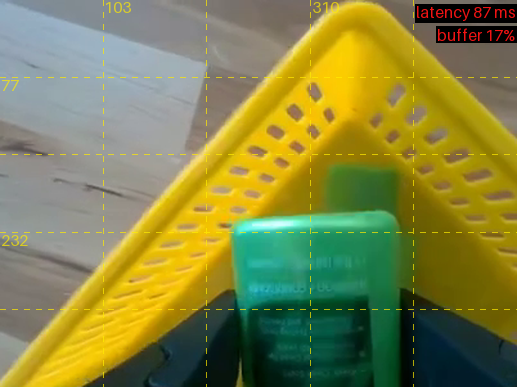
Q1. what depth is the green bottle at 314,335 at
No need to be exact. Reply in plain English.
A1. Seen from the camera, the green bottle at 314,335 lies at a depth of 9 centimeters.

